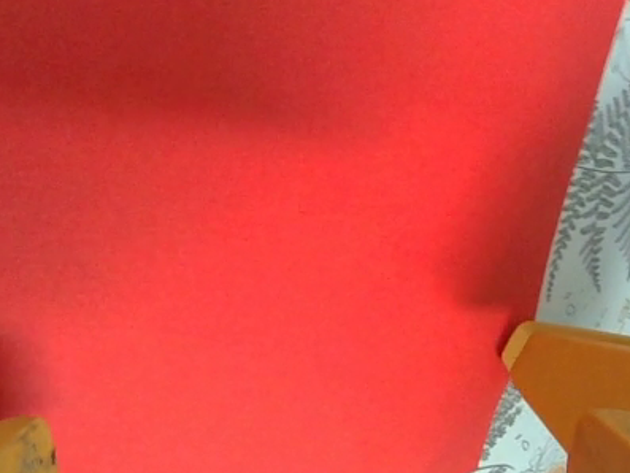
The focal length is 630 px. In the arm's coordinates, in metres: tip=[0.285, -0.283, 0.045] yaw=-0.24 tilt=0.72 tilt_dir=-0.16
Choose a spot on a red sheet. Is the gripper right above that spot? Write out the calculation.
Red sheet: at (197, 123)
Where the gripper would land: (185, 342)
Error right in the picture ≈ 0.006 m
Error up in the picture ≈ 0.042 m
Picture right, in the arm's axes = (cos(yaw), sin(yaw)) = (cos(-0.24), sin(-0.24)) = (0.971, -0.238)
Picture up, in the arm's axes = (-sin(yaw), cos(yaw)) = (0.238, 0.971)
Move = error right × picture right + error up × picture up = 0.006 × (0.971, -0.238) + 0.042 × (0.238, 0.971) = (0.016, 0.039) m
New position = tip + move = (0.285, -0.283) + (0.016, 0.039) = (0.301, -0.244) m
Distance to move = √(0.016² + 0.039²) = 0.042 m
Lined up (within 0.02 m)? 0.042 ≥ 0.02, so no
